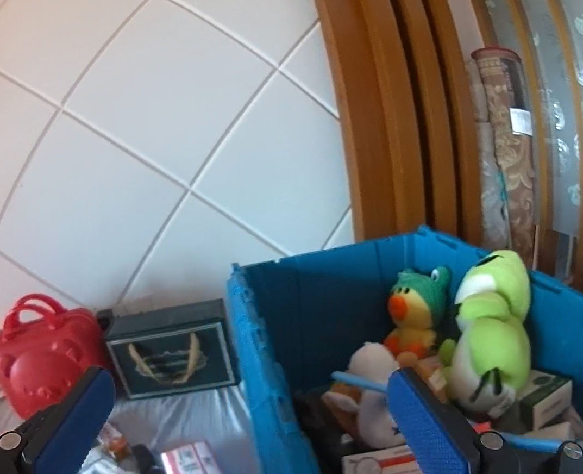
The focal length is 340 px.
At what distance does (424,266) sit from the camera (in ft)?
2.10

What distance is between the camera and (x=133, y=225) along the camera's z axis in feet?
2.62

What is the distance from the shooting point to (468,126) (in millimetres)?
952

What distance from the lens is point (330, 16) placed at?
773 millimetres

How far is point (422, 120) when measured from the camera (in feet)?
2.98

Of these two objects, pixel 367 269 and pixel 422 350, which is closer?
pixel 422 350

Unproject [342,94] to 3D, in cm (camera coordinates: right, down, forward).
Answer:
(14.3, -38.1, 83.5)

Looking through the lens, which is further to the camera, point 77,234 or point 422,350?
point 77,234

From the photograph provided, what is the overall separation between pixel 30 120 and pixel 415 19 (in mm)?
1124

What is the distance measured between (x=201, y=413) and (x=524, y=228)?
4.027 ft

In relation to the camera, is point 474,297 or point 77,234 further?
point 77,234

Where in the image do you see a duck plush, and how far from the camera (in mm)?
(414, 312), 551 mm

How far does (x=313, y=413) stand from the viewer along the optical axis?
309 millimetres

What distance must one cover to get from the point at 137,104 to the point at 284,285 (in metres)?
0.59

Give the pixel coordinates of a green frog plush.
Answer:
(488, 329)

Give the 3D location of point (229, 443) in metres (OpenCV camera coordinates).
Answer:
(-0.106, 0.379, 0.528)

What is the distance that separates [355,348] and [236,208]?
474 mm

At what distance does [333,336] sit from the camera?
64.8 centimetres

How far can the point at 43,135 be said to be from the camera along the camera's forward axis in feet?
2.18
